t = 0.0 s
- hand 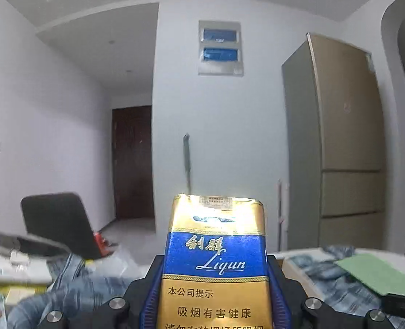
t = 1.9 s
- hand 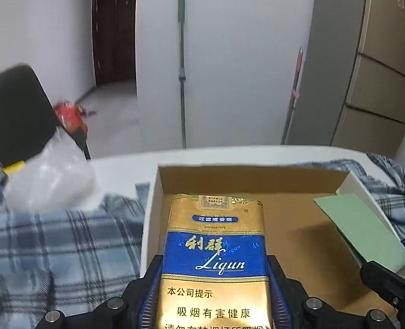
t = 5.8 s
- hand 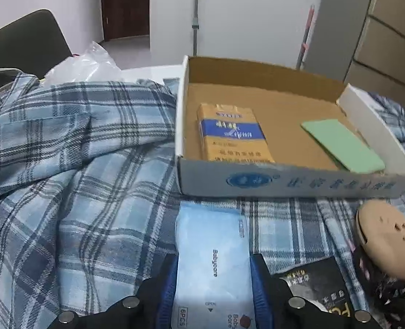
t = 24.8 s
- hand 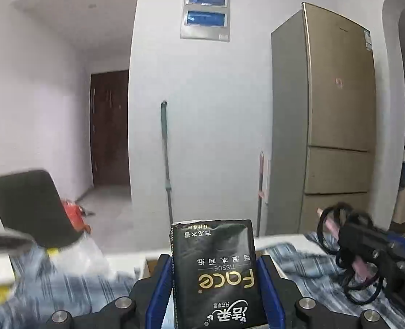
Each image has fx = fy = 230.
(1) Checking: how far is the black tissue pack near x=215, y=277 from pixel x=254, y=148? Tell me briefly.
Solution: Straight line: 4.7 feet.
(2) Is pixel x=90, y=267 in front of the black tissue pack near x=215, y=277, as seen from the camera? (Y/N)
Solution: N.
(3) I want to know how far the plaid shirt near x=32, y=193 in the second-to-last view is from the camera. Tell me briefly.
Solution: 0.5 feet.
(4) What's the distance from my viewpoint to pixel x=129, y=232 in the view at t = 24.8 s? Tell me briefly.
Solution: Roughly 7.3 feet.
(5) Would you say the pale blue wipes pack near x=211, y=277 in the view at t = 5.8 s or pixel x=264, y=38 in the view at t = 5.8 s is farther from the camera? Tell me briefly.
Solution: Pixel x=264, y=38 in the view at t = 5.8 s.
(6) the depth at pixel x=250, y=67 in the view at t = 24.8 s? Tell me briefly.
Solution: Around 4.6 feet.
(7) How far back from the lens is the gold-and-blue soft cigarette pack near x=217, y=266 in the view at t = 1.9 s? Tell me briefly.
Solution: 0.3 feet, roughly.
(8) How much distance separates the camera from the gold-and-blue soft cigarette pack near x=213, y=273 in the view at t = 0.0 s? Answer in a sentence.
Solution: The camera is 0.3 feet from the gold-and-blue soft cigarette pack near x=213, y=273 in the view at t = 0.0 s.
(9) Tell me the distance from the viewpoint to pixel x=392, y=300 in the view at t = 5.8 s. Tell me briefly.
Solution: Estimated at 0.3 feet.
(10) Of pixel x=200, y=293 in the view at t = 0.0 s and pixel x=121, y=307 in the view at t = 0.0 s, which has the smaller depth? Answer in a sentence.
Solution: I'd say pixel x=121, y=307 in the view at t = 0.0 s.
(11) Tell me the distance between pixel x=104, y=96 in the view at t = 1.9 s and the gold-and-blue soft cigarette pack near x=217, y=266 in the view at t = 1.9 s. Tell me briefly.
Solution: Roughly 11.4 feet in a straight line.
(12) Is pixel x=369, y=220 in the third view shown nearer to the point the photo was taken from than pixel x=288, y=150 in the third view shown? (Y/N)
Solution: Y.
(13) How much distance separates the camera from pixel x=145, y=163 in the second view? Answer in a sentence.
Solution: The depth is 1.0 feet.
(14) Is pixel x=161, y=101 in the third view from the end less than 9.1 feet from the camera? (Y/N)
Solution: Y.
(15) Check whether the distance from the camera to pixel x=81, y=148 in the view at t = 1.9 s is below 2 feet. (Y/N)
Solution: N.
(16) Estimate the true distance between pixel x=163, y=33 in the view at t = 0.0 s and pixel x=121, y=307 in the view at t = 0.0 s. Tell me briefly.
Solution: Roughly 6.0 feet.
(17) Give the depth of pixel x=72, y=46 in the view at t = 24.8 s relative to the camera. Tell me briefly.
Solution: Roughly 8.8 feet from the viewpoint.
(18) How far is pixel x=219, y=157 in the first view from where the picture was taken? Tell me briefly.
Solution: Somewhere near 5.0 feet.
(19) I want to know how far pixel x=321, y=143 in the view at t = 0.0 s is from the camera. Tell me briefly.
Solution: Roughly 3.5 feet from the viewpoint.
